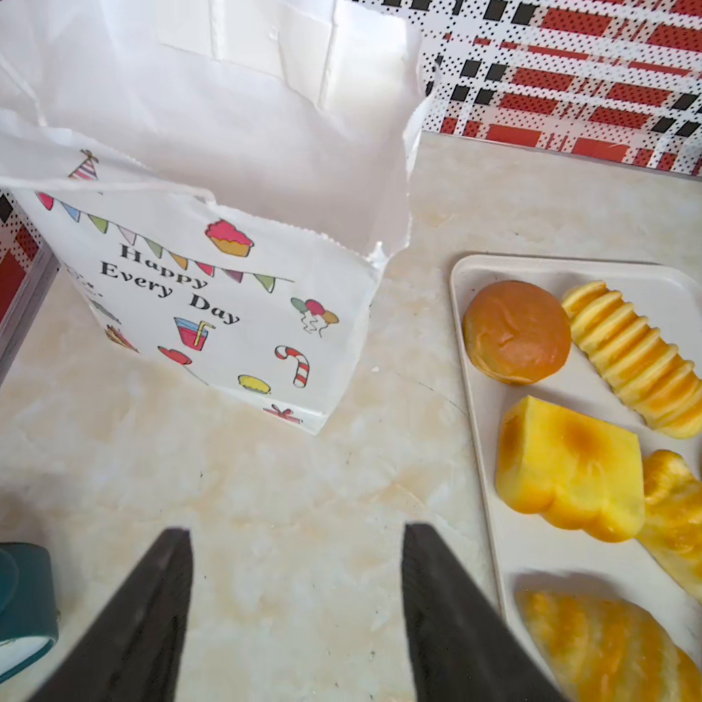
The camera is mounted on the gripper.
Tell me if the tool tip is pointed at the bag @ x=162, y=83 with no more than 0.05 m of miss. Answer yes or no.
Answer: No.
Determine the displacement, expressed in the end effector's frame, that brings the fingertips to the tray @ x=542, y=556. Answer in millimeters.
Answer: 194 mm to the right; 246 mm down; 167 mm forward.
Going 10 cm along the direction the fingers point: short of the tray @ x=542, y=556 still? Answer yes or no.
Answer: Yes.
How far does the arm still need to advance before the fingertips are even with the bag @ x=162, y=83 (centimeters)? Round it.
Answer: 28 cm.
